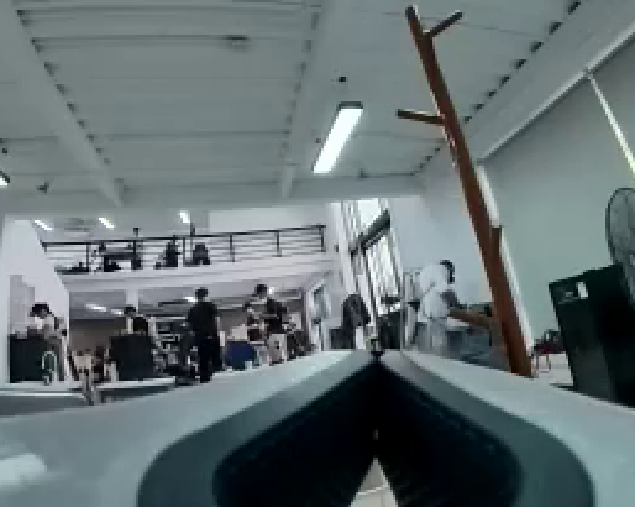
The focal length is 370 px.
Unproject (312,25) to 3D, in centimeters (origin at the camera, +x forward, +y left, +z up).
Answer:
(210.4, 7.4, 142.9)

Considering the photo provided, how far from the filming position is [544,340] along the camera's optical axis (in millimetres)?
3085

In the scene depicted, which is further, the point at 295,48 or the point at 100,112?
the point at 100,112

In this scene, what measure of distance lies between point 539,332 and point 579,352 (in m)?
1.306

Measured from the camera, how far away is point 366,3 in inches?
76.01

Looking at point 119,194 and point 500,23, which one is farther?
point 119,194

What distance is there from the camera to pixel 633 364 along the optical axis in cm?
190.7

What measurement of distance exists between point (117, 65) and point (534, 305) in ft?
13.420

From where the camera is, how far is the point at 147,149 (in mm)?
3384

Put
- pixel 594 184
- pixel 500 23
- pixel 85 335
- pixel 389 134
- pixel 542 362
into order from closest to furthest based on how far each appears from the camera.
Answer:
pixel 500 23, pixel 594 184, pixel 542 362, pixel 389 134, pixel 85 335

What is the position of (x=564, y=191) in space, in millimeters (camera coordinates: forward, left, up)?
(2782, -2142, 472)

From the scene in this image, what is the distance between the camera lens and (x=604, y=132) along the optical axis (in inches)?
89.91

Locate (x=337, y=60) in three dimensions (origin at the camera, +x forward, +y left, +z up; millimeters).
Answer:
(2333, -104, 1309)

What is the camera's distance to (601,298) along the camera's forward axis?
1.992m

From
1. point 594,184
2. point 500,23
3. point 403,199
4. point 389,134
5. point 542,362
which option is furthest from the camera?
point 403,199

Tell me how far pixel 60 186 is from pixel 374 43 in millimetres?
3669

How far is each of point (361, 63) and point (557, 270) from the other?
2524 millimetres

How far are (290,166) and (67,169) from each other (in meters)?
2.294

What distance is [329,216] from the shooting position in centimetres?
505.8

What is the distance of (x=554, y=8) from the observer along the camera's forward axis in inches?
77.96

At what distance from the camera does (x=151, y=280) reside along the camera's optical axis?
515.5 cm

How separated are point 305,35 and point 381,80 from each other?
81.8 cm
